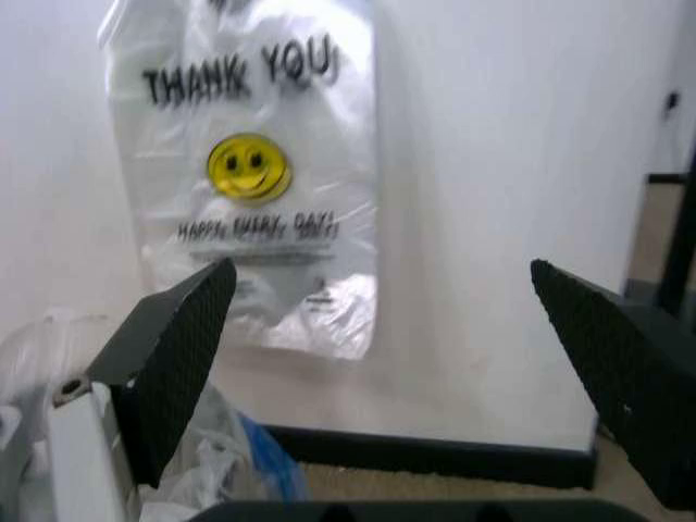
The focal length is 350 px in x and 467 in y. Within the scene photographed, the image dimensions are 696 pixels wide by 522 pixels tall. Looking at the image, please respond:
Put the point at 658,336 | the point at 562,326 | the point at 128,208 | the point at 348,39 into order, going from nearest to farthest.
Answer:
1. the point at 658,336
2. the point at 562,326
3. the point at 348,39
4. the point at 128,208

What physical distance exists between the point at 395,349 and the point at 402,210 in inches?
6.22

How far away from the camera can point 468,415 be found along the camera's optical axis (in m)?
0.541

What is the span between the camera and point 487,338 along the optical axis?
19.91 inches

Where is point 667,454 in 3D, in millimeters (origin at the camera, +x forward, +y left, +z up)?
(72, -67, -29)

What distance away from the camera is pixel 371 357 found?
530 millimetres

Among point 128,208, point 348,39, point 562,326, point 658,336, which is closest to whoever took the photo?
point 658,336

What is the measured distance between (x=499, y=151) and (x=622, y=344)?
1.315 ft

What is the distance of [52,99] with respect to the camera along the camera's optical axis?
0.483 m

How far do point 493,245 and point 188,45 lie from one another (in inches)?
16.88

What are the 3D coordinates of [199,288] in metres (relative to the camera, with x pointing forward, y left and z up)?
(0.098, 0.041, -0.005)

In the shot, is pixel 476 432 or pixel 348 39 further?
pixel 476 432

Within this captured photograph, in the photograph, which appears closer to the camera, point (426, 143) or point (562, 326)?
point (562, 326)

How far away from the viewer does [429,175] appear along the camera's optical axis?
45.7 centimetres

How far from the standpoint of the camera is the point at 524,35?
1.341ft

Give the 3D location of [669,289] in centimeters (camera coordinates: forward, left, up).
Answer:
(76.1, -71.0, -4.2)

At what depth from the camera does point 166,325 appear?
8.3 cm

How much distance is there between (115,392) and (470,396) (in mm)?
535

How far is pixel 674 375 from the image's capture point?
0.229ft

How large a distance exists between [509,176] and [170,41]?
0.437 m

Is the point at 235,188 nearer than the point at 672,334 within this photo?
No

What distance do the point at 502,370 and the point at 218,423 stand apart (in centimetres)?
41.3

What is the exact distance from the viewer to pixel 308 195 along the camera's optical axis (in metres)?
0.426
